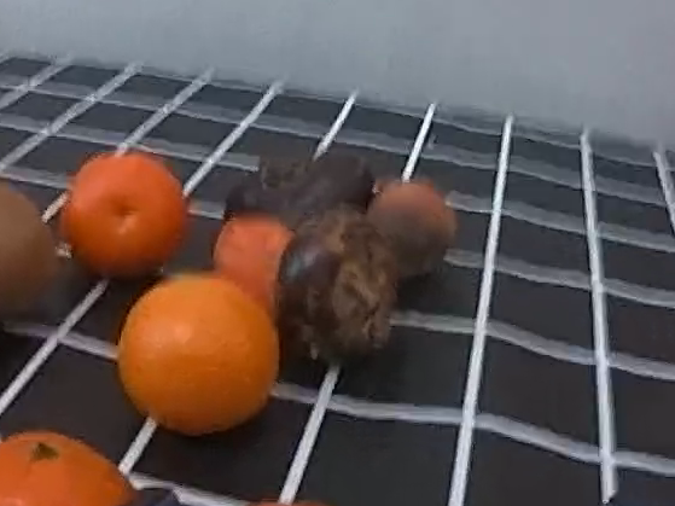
1. As the image shows it, is the white grid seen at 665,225 left or right of the orange fruit seen at 196,344?
right
2. Assess: is the tangerine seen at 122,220 narrow enough for a finger spread of 2cm?
no
3. Against the orange fruit seen at 196,344, is the white grid down or up in the picture?
up
